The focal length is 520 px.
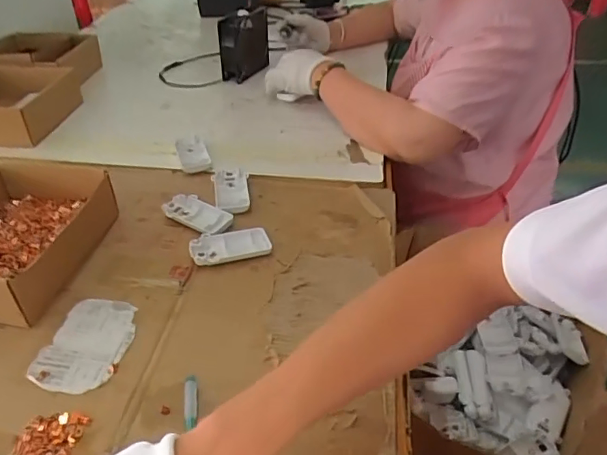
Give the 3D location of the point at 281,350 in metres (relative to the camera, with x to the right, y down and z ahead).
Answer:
(-0.022, 0.120, 0.507)

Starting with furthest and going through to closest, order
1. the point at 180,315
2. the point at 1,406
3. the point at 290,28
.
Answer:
the point at 290,28
the point at 180,315
the point at 1,406

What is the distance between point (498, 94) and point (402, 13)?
37.8cm

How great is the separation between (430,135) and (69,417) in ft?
1.903

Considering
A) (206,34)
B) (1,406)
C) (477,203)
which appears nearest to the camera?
(1,406)

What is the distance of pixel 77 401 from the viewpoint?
0.458m

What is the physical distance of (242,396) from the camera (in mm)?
348

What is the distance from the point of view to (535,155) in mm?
890

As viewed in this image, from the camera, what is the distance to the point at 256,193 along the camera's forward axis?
0.715 metres

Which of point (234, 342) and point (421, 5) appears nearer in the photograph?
point (234, 342)

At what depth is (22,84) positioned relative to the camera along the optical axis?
93.1 cm

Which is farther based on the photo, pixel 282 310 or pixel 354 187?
pixel 354 187

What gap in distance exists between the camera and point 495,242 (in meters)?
0.389

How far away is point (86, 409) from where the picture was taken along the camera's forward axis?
45.2cm

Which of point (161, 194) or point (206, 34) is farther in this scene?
point (206, 34)

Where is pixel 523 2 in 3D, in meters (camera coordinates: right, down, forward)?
(0.312, -0.321, 0.771)

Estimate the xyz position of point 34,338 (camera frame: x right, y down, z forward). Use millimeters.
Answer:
(-278, 115, 516)

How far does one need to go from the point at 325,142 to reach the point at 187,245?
29.2cm

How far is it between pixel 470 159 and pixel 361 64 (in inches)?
15.47

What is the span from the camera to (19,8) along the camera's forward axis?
53.98 inches

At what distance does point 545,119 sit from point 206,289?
2.018 feet

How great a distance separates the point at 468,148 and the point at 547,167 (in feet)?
0.612

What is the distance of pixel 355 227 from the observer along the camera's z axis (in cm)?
66.5
